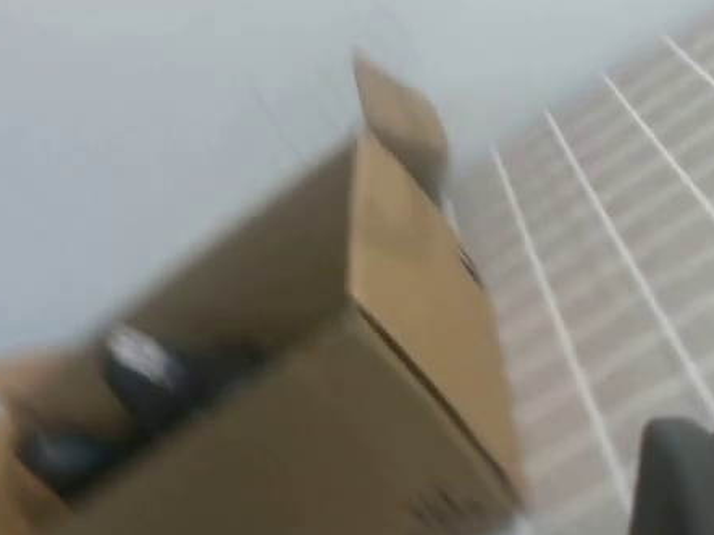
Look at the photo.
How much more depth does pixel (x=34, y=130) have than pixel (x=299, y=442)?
295 mm
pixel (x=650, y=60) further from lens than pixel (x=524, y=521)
yes
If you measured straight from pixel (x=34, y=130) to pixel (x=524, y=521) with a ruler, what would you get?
470 mm
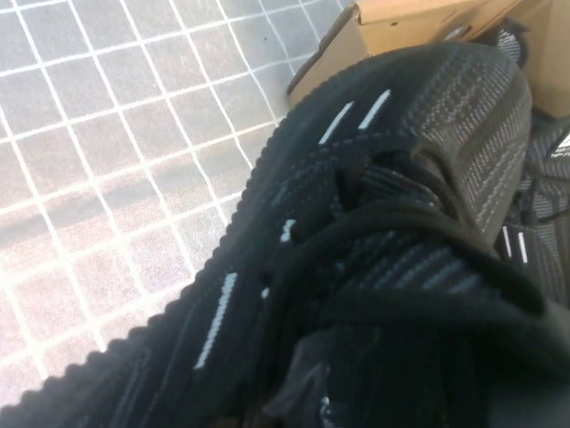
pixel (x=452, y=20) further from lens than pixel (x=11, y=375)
yes
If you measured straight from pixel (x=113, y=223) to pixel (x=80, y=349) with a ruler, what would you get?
90 mm
